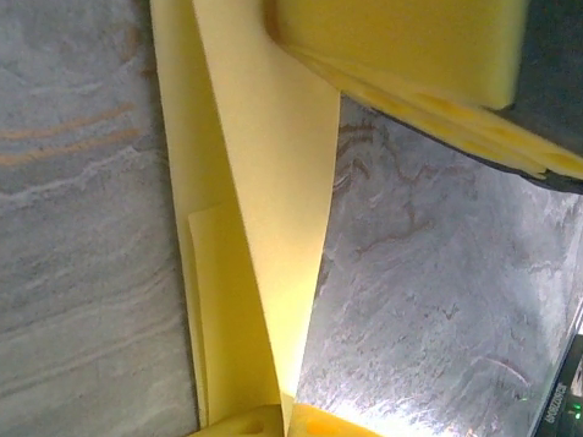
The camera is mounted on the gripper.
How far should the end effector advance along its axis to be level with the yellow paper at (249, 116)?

Along the tool axis, the yellow paper at (249, 116) sits beyond the tool tip by 1.6 centimeters.

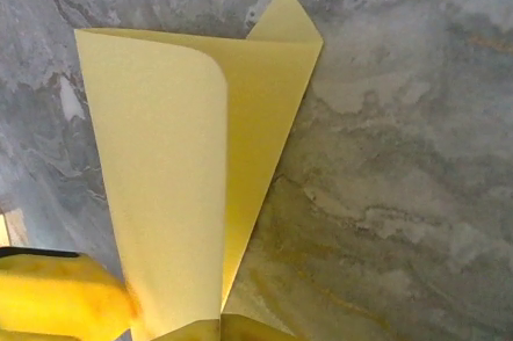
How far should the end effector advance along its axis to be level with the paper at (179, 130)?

Along the tool axis, the paper at (179, 130) sits beyond the tool tip by 3.4 centimeters.

